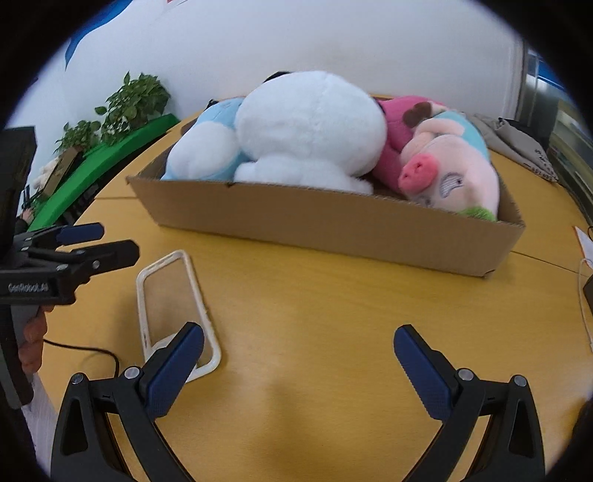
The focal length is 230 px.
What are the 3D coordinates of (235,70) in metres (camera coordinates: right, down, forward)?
(-0.286, -0.848, 0.755)

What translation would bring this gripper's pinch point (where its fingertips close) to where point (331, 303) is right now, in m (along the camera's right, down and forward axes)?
(0.028, 0.005, 0.069)

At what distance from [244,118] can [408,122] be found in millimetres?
205

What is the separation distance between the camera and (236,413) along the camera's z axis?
0.472ft

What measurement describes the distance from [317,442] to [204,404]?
0.10m

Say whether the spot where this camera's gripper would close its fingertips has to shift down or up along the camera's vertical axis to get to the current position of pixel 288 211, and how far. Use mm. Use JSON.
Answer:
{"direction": "up", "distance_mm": 76}

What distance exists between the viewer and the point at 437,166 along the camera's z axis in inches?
6.20

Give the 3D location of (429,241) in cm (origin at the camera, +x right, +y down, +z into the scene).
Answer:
(11.4, -1.3, 17.5)

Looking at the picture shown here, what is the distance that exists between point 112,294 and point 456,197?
39.4 centimetres

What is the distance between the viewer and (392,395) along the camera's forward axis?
5.57 inches

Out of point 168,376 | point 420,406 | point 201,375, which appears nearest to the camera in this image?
point 168,376

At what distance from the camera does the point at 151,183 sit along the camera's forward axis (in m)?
0.21

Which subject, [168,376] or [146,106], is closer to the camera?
[168,376]

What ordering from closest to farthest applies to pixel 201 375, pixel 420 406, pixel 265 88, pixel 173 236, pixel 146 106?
pixel 420 406
pixel 201 375
pixel 265 88
pixel 173 236
pixel 146 106

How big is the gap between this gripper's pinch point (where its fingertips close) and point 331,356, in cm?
6.4

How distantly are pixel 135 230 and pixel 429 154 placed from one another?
0.40 m

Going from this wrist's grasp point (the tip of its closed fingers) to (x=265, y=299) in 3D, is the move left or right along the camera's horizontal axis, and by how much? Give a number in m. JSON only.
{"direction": "left", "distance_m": 0.031}

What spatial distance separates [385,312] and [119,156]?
1.23 metres

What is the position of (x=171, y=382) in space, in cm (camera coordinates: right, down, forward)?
(-4.9, 4.9, 6.9)

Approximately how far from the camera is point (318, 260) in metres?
0.23

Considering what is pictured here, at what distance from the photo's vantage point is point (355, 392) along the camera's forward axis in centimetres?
14.8

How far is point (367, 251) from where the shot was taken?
0.696 feet

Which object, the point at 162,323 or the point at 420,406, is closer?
the point at 420,406

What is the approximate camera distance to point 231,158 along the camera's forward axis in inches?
9.67

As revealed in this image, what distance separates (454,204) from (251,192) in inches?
6.76

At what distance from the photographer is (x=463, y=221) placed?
0.473 ft

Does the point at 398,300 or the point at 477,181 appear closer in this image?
the point at 477,181
